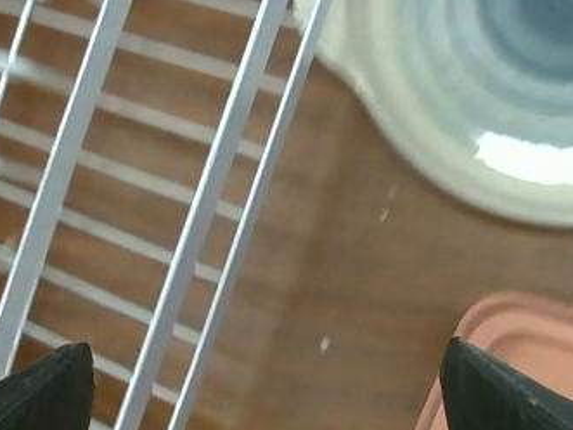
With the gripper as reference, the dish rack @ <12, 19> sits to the left.
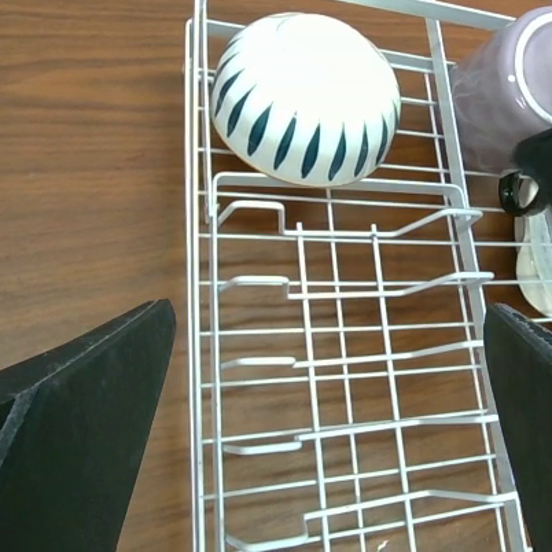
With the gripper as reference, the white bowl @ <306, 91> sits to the left.
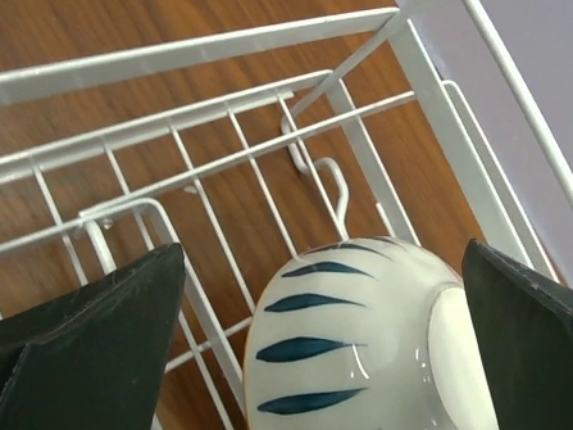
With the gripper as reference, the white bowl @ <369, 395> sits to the right.
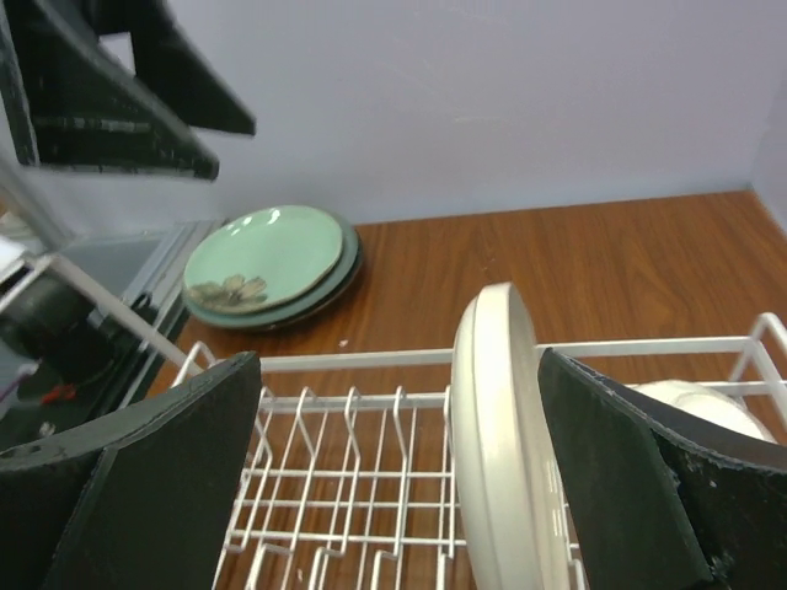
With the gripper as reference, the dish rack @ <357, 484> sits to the left.
